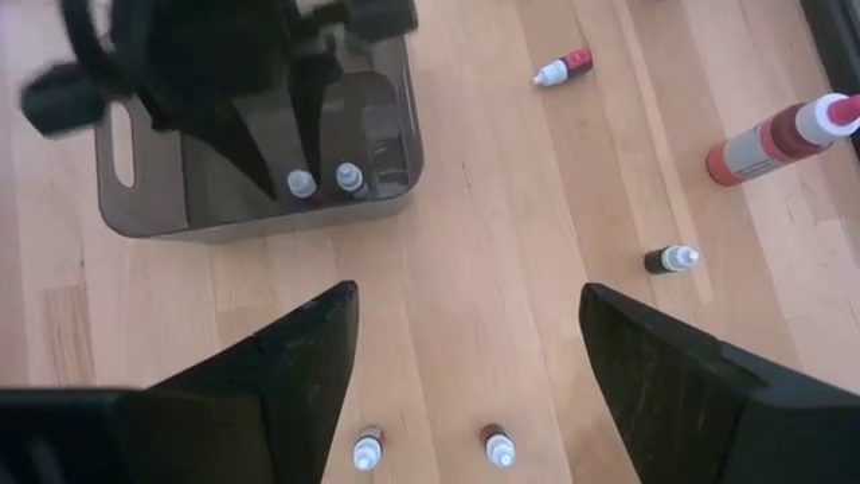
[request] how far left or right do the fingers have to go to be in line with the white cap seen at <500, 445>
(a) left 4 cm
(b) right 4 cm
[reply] (b)
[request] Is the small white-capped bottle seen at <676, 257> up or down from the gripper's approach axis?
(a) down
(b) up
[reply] (a)
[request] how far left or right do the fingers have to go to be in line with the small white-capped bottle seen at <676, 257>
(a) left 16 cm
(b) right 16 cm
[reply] (b)
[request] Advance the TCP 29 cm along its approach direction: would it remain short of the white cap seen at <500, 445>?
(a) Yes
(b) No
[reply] (b)
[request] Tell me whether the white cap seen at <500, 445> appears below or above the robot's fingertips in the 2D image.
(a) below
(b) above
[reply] (a)
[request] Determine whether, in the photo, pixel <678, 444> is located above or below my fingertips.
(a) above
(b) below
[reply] (b)
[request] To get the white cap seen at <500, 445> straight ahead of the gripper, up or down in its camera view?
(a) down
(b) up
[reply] (a)
